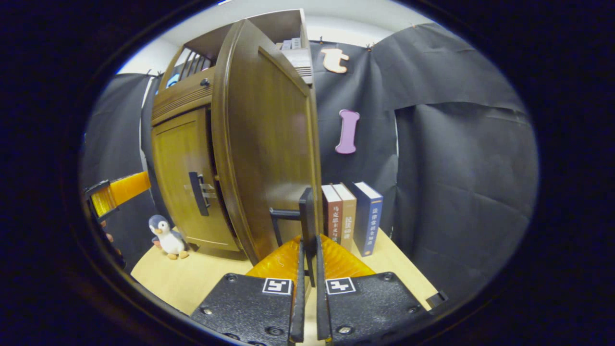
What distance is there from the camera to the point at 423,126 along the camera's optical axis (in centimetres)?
56.2

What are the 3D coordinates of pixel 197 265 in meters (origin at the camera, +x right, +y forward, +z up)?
(-0.475, 0.417, -0.431)

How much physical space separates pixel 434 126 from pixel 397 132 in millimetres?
416

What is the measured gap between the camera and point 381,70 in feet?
2.528

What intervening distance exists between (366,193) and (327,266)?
398mm

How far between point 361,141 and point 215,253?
1.135 meters

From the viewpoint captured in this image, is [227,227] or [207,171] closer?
[207,171]

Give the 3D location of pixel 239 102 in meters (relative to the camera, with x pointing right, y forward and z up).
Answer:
(-0.053, 0.097, 0.065)

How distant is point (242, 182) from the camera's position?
0.363 feet

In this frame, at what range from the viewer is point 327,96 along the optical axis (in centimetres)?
88.8

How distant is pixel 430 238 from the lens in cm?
55.9

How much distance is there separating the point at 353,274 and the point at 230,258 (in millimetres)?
651

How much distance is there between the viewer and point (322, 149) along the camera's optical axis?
3.293 feet

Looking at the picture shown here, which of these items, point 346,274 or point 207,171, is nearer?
point 346,274

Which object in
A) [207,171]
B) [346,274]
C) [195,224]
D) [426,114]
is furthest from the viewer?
[426,114]

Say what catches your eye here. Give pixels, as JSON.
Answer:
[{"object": "black cloth wall", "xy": [456, 168]}, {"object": "small plush penguin", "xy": [165, 236]}]

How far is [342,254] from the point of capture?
0.330 ft

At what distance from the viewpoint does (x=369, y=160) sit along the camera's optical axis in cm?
103.1
